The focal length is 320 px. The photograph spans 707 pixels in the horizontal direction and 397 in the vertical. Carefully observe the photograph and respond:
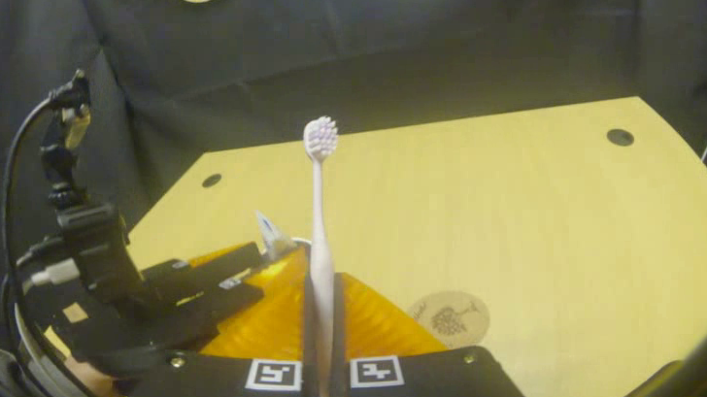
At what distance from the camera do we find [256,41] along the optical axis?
0.614 meters

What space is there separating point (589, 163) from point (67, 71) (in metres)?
1.363

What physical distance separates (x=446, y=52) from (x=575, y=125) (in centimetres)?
30.4

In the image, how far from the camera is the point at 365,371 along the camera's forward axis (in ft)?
0.250

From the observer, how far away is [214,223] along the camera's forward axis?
1.858 feet

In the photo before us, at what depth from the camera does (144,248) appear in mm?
551

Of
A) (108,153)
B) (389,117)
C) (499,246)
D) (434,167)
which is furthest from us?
(108,153)

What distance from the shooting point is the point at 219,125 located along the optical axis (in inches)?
32.97

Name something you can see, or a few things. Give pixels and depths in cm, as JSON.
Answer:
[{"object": "coaster", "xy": [450, 318], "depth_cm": 29.5}]

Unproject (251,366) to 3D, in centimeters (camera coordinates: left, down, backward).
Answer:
(2.7, 5.6, -7.3)

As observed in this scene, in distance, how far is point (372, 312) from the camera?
11.9cm

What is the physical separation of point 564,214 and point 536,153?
156 millimetres

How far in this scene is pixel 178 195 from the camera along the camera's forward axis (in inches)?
28.18

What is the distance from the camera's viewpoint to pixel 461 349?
8.0 cm

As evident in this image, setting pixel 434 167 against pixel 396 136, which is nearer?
pixel 434 167

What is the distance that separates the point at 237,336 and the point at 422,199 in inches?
15.84

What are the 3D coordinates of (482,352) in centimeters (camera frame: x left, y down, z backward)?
(-3.9, 5.4, -7.7)

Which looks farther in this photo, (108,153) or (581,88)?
(108,153)
